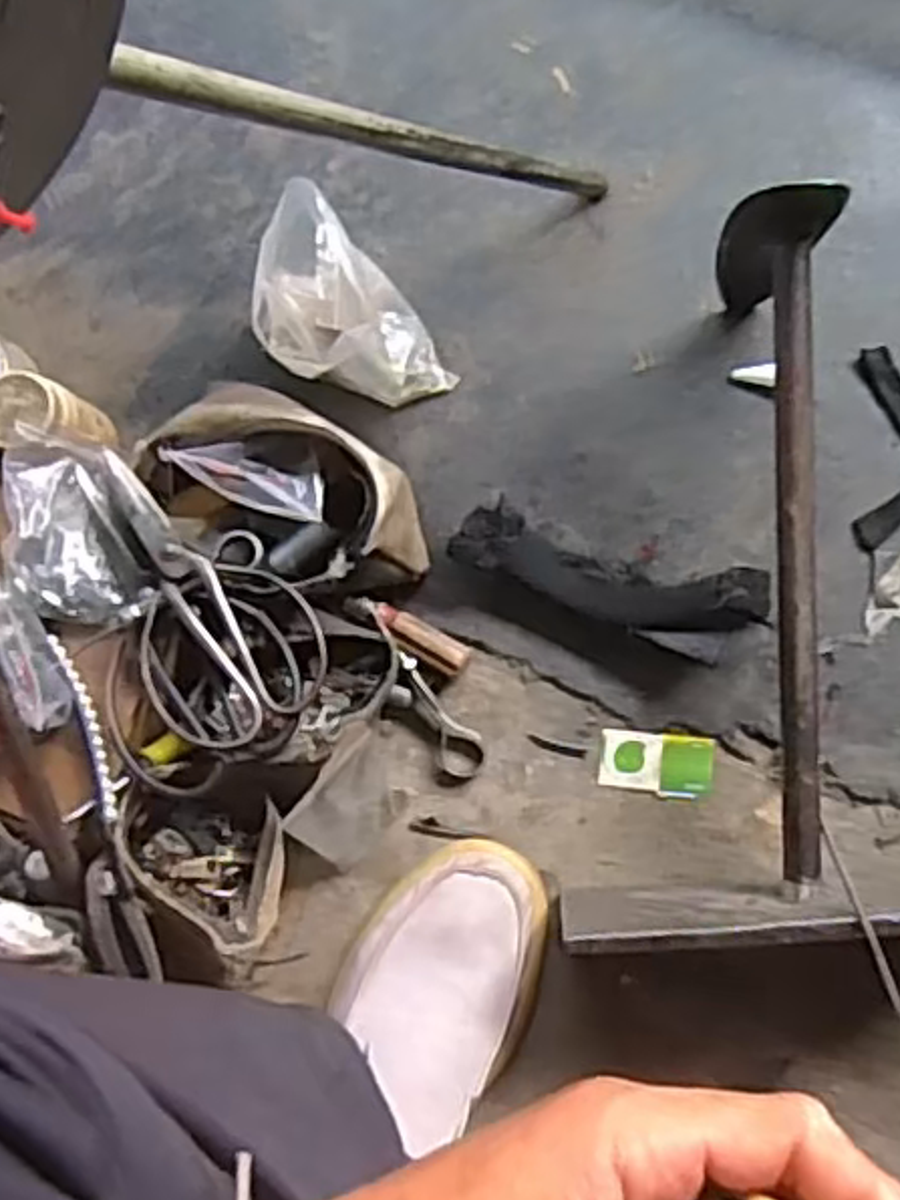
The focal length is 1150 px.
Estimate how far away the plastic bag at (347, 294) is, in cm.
68.2
